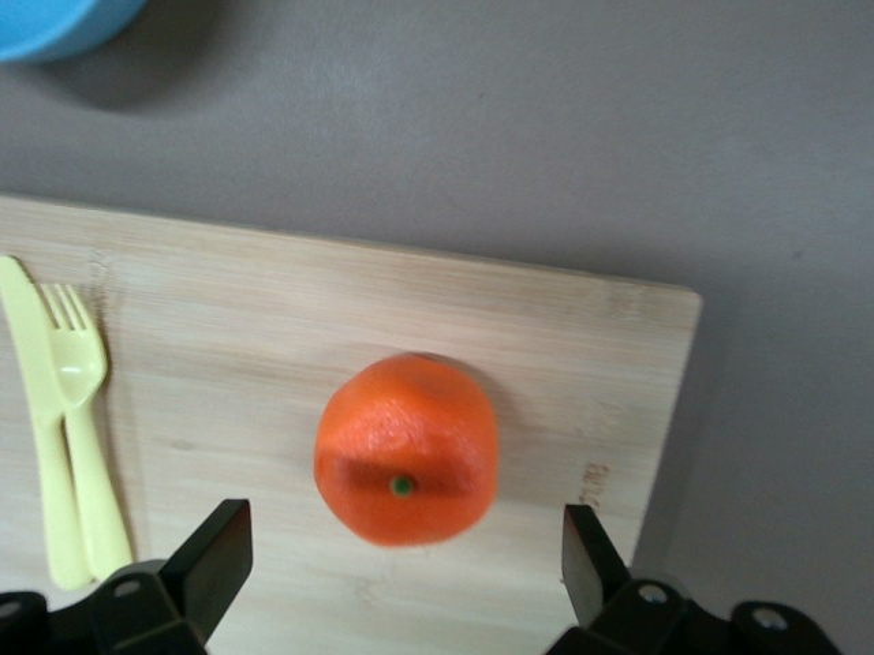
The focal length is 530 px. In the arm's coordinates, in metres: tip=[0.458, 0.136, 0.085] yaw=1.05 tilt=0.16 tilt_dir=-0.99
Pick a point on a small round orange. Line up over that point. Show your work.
Small round orange: pixel (406, 448)
Spot straight below the gripper: (417, 493)
Offset right in the image ≈ -0.003 m
Offset up in the image ≈ 0.017 m
Image right, in the arm's axes = (cos(yaw), sin(yaw)) = (cos(1.05), sin(1.05)) = (0.498, 0.867)
Image up, in the arm's axes = (-sin(yaw), cos(yaw)) = (-0.867, 0.498)
Move = offset right · image right + offset up · image up = -0.003 · (0.498, 0.867) + 0.017 · (-0.867, 0.498) = (-0.016, 0.006) m
New position = tip + move = (0.458, 0.136) + (-0.016, 0.006) = (0.442, 0.142) m
Distance to move = √((-0.016)² + 0.006²) = 0.017 m
Already lined up (within 0.02 m)? 0.017 < 0.02, so yes
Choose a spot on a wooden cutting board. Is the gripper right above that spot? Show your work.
Wooden cutting board: pixel (275, 343)
Spot straight below the gripper: (417, 493)
Offset right in the image ≈ -0.069 m
Offset up in the image ≈ 0.041 m
Image right, in the arm's axes = (cos(yaw), sin(yaw)) = (cos(1.05), sin(1.05)) = (0.498, 0.867)
Image up, in the arm's axes = (-sin(yaw), cos(yaw)) = (-0.867, 0.498)
Move = offset right · image right + offset up · image up = -0.069 · (0.498, 0.867) + 0.041 · (-0.867, 0.498) = (-0.070, -0.039) m
New position = tip + move = (0.458, 0.136) + (-0.070, -0.039) = (0.388, 0.097) m
Distance to move = √((-0.070)² + (-0.039)²) = 0.080 m
Lined up (within 0.02 m)? 0.080 ≥ 0.02, so no
